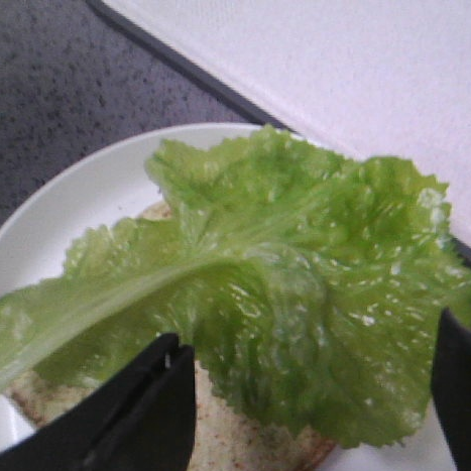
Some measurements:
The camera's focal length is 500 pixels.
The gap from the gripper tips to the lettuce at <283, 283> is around 47 mm.
